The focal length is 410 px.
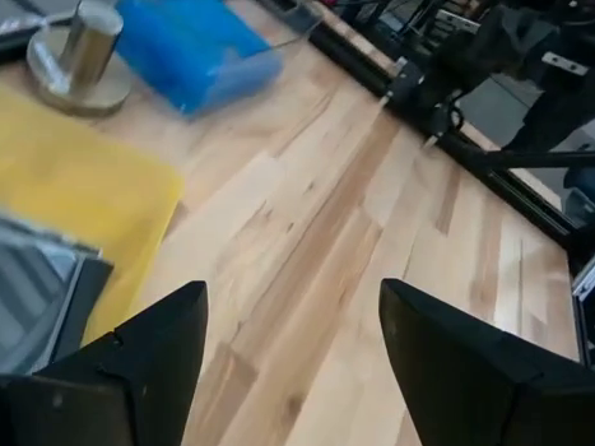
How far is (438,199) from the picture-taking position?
0.645 metres

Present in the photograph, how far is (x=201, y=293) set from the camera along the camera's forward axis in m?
0.099

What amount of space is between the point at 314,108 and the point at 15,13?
0.384 meters

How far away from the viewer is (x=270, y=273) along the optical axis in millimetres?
390

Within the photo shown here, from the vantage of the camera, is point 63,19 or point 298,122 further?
point 298,122

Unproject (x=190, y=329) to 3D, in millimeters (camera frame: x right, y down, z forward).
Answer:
(-23, 23, 86)

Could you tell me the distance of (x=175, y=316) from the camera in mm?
80

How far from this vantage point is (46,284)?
0.253m

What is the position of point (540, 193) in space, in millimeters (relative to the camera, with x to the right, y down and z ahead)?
(456, -56, 821)

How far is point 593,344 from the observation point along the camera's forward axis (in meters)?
0.823

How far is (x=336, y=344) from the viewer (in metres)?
0.383

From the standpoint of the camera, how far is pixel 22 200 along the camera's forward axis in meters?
0.296

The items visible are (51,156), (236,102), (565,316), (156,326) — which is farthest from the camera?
(565,316)

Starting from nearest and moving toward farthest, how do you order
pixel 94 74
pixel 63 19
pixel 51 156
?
pixel 51 156, pixel 94 74, pixel 63 19

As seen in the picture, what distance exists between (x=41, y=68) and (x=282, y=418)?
1.205 ft

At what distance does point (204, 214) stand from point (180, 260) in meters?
0.060

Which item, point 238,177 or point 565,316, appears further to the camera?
point 565,316

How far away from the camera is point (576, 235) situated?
75.7 centimetres

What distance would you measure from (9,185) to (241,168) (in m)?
0.226

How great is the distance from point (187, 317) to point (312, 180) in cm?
43.5

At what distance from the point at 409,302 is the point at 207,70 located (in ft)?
1.318

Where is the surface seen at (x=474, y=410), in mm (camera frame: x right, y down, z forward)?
(29, 31, 70)

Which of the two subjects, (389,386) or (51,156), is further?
(389,386)
